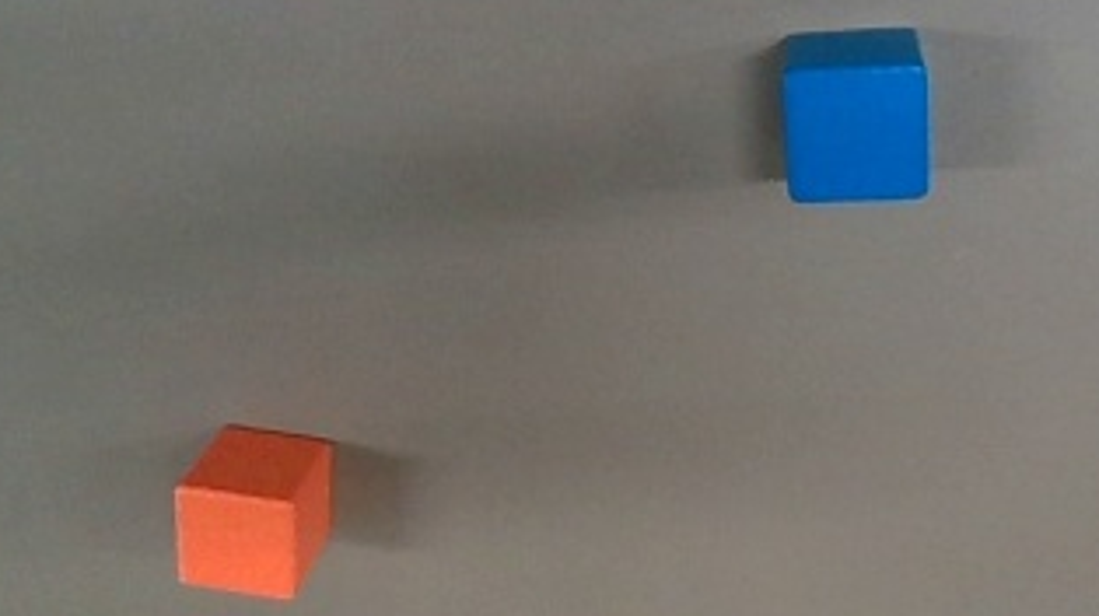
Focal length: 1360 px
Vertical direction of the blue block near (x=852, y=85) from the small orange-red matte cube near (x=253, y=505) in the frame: up
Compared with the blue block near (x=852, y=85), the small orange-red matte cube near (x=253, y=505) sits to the left in the photo.
